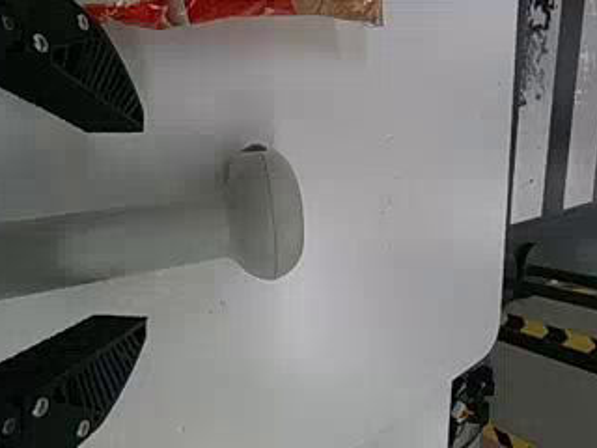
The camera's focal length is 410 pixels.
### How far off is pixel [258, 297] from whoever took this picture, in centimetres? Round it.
27cm

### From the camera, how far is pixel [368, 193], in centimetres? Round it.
33cm

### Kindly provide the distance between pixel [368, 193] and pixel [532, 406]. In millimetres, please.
2240mm

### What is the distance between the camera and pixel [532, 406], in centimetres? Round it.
204cm

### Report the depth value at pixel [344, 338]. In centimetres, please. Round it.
33cm

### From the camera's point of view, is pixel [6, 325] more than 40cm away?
no

